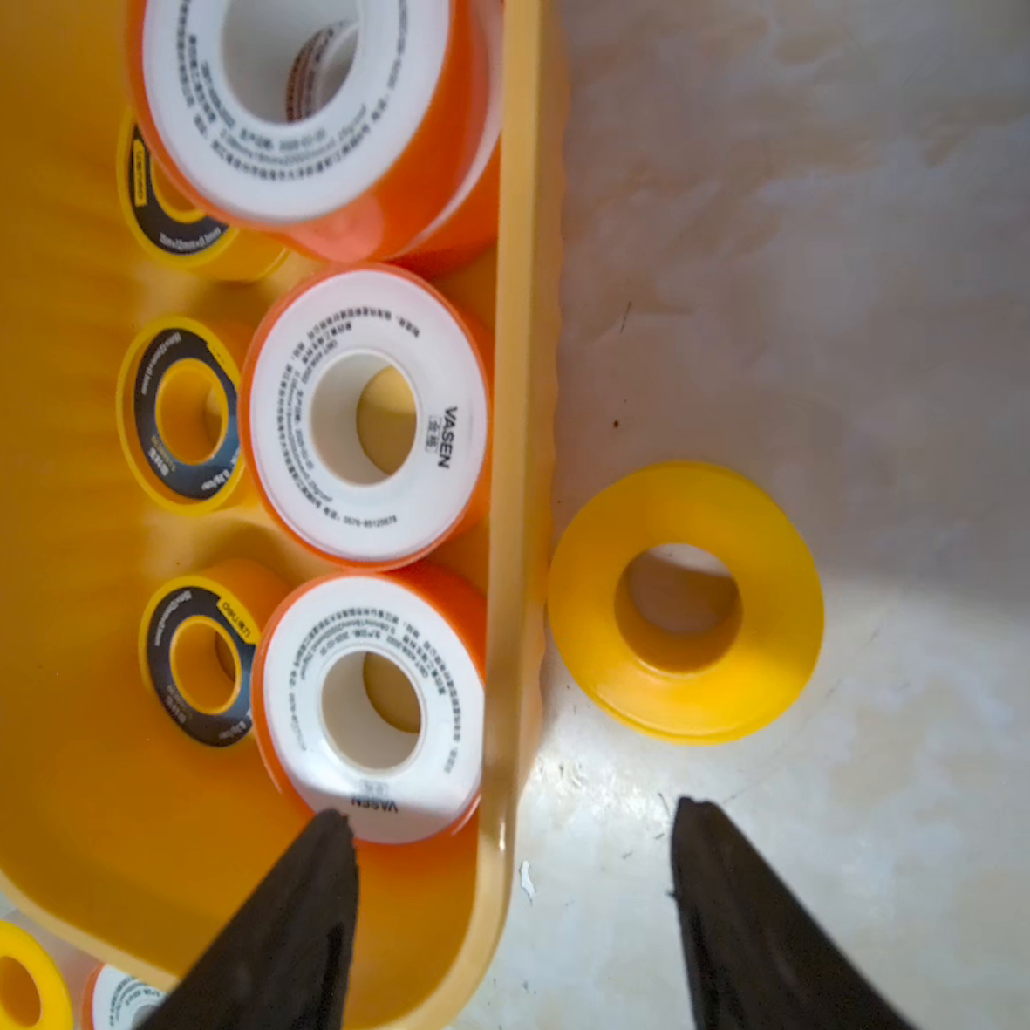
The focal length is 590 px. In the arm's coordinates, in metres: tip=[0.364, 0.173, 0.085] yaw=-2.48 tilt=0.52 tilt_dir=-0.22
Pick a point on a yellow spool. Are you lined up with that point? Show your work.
Yellow spool: at (705, 688)
Where the gripper would land: (608, 685)
Offset right in the image ≈ 0.026 m
Offset up in the image ≈ 0.013 m
Image right, in the arm's axes = (cos(yaw), sin(yaw)) = (cos(-2.48), sin(-2.48)) = (-0.789, -0.614)
Image up, in the arm's axes = (-sin(yaw), cos(yaw)) = (0.614, -0.789)
Move = offset right × image right + offset up × image up = 0.026 × (-0.789, -0.614) + 0.013 × (0.614, -0.789) = (-0.013, -0.026) m
Goal = tip + move = (0.364, 0.173) + (-0.013, -0.026) = (0.351, 0.147) m
Distance to move = √((-0.013)² + (-0.026)²) = 0.029 m
Lined up (within 0.02 m)? 0.029 ≥ 0.02, so no
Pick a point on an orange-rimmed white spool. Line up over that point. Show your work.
Orange-rimmed white spool: at (345, 180)
Where the gripper would land: (608, 685)
Offset right in the image ≈ -0.044 m
Offset up in the image ≈ 0.110 m
Image right, in the arm's axes = (cos(yaw), sin(yaw)) = (cos(-2.48), sin(-2.48)) = (-0.789, -0.614)
Image up, in the arm's axes = (-sin(yaw), cos(yaw)) = (0.614, -0.789)
Move = offset right × image right + offset up × image up = -0.044 × (-0.789, -0.614) + 0.110 × (0.614, -0.789) = (0.102, -0.060) m
Goal = tip + move = (0.364, 0.173) + (0.102, -0.060) = (0.466, 0.113) m
Distance to move = √(0.102² + (-0.060)²) = 0.118 m
Lined up before the move (within 0.02 m)? 0.118 ≥ 0.02, so no
